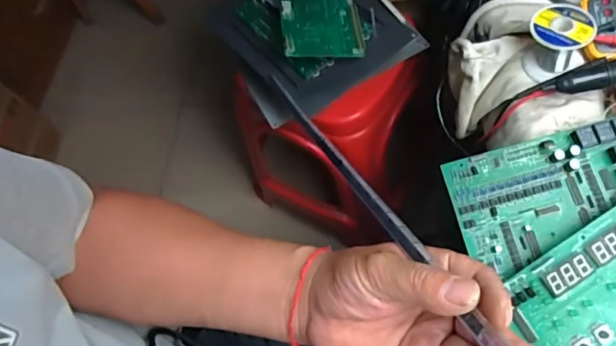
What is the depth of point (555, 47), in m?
0.509
